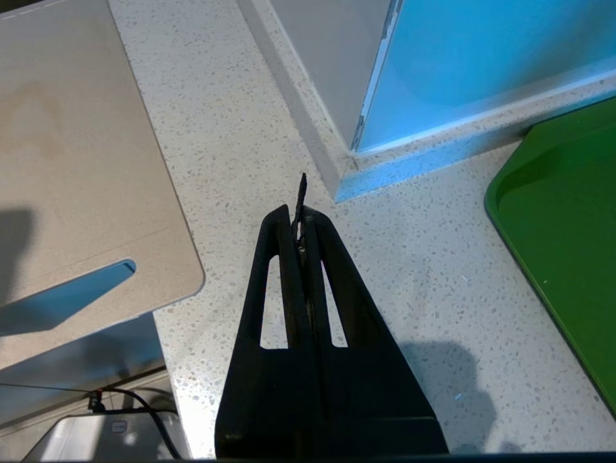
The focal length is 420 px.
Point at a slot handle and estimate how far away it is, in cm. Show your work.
Position in the image: (43, 304)
Edges: (39, 292), (53, 328)
Size in the image = √((53 - 39)² + (328 - 292)²) = 39 px
True size ≈ 3.1 cm
Depth = focal length · true size / size in the image = 420 · 3.1 / 39 = 33.4 cm
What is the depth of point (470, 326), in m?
0.32
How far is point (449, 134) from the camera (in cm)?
33.6
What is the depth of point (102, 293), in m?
0.34
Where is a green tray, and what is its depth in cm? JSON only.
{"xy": [598, 259], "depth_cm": 33.1}
